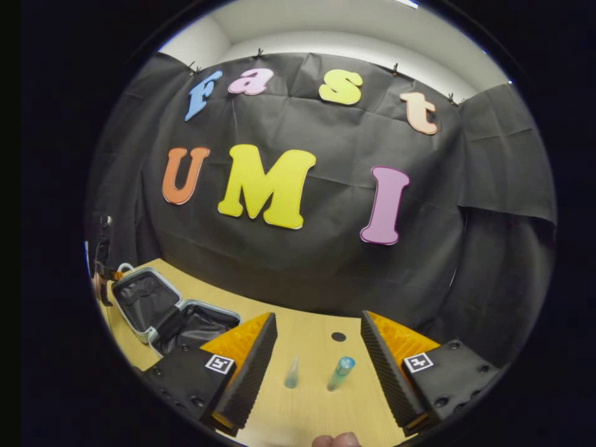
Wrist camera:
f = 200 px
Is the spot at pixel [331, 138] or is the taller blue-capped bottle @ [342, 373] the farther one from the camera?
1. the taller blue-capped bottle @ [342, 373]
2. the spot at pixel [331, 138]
2
